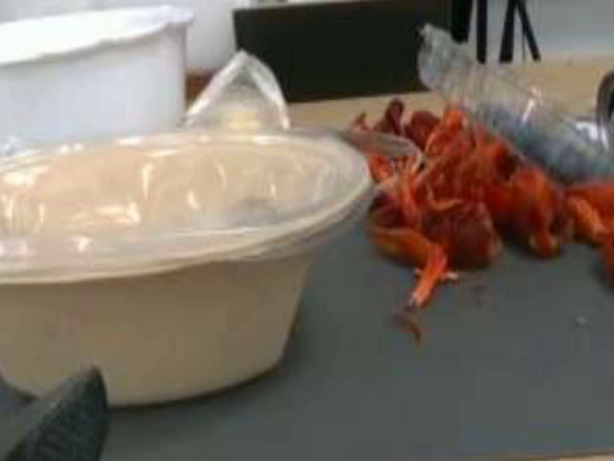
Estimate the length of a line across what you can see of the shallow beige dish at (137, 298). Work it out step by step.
True size ≈ 13.1 cm
Edge pixels: (116, 142), (151, 402)
Size in pixels = √((151 - 116)² + (402 - 142)²) = 262 px
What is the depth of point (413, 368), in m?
0.305
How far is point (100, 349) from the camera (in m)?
0.267
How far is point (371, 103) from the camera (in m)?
0.719
